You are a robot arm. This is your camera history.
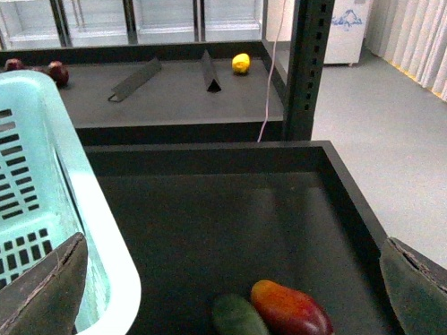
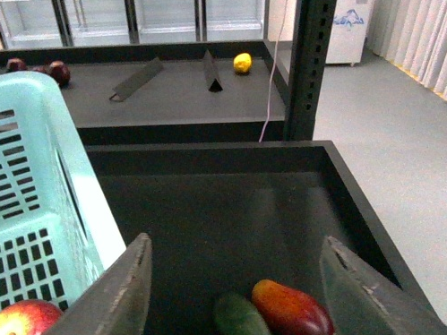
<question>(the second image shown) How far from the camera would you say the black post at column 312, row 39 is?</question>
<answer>68.6 cm</answer>
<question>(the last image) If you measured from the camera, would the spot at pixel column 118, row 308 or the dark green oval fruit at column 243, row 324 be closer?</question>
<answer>the spot at pixel column 118, row 308</answer>
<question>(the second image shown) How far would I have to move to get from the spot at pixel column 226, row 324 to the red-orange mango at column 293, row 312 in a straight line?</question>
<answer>9.3 cm</answer>
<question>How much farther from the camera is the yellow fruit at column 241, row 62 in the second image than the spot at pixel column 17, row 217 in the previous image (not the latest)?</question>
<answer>78.1 cm</answer>
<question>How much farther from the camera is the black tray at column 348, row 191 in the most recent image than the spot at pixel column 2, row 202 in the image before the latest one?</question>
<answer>27.4 cm</answer>
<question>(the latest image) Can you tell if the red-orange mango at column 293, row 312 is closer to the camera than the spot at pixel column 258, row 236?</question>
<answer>yes</answer>
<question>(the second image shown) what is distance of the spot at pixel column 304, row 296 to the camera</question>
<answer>50.4 cm</answer>
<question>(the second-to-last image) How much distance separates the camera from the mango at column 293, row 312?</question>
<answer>48.9 cm</answer>
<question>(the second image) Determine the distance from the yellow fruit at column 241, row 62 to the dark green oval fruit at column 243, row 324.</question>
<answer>90.8 cm</answer>
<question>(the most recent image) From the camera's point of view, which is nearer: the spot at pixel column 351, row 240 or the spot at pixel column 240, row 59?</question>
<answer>the spot at pixel column 351, row 240</answer>
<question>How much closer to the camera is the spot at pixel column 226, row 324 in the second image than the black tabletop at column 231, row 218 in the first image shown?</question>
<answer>24.5 cm</answer>
